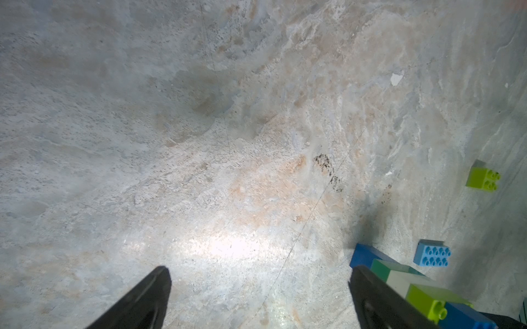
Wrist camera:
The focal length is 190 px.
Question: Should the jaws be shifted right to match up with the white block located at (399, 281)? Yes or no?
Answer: yes

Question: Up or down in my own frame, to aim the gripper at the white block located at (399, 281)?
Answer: Move down.

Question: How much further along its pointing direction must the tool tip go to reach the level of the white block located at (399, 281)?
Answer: Something like 53 millimetres.

